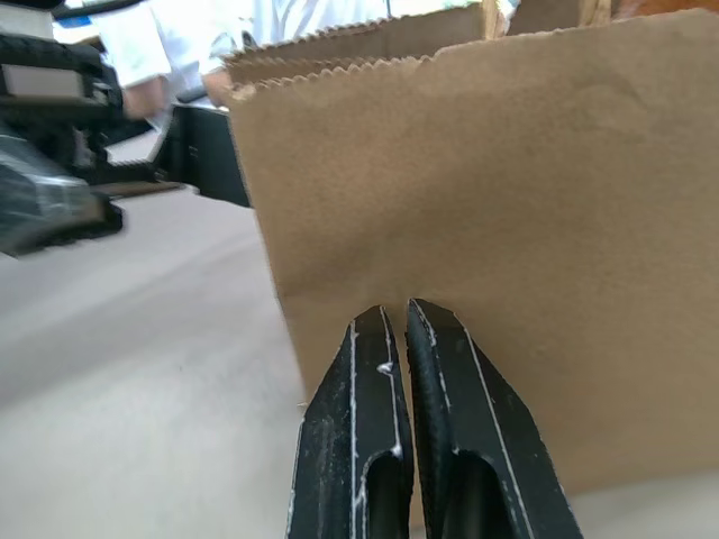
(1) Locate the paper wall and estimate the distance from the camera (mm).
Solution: x=506, y=224, 89 millimeters
